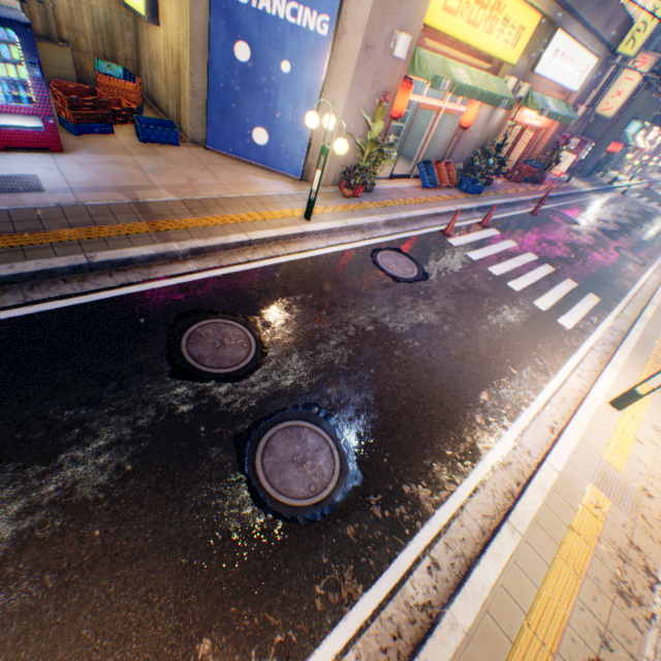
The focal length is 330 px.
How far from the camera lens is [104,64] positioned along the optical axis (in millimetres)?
8141

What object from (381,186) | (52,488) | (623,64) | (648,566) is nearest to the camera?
(52,488)

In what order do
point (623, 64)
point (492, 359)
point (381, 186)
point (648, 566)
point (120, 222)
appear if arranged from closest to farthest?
point (648, 566), point (120, 222), point (492, 359), point (381, 186), point (623, 64)

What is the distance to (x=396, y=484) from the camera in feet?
13.8

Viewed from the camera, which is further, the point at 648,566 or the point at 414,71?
the point at 414,71

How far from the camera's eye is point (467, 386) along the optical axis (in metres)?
5.84

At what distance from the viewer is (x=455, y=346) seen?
6551 millimetres

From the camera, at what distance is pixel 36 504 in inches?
121

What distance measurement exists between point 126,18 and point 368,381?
12039 mm

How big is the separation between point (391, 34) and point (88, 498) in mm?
10269

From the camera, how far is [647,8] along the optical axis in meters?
14.0

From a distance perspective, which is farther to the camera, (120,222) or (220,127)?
(220,127)

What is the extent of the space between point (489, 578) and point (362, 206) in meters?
8.62

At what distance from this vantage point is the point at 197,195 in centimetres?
727

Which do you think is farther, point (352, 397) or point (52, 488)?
point (352, 397)

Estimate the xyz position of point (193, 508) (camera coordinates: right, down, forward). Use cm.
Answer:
(-141, 184, 340)

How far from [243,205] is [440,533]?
23.7ft

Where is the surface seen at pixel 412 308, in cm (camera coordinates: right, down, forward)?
(175, -47, 703)

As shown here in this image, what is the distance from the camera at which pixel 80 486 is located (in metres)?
3.26

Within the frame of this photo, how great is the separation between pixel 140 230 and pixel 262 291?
94.3 inches

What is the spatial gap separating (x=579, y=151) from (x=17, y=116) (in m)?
31.4

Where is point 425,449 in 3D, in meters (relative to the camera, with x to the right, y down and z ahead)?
(1.34, 1.69, 4.70)

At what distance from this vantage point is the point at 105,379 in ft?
13.4
